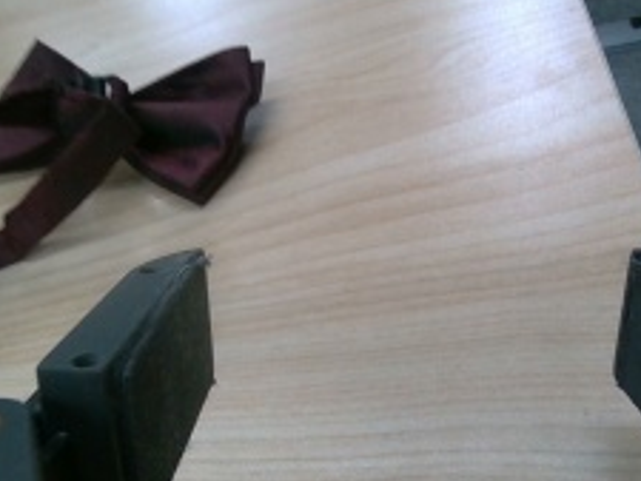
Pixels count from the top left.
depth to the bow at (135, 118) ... 20.8 centimetres
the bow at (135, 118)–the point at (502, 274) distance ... 13.1 centimetres
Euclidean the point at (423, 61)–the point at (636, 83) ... 110.2 centimetres
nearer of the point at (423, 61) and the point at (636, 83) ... The point at (423, 61)
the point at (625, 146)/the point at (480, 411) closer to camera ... The point at (480, 411)
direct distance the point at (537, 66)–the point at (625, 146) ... 4.5 centimetres
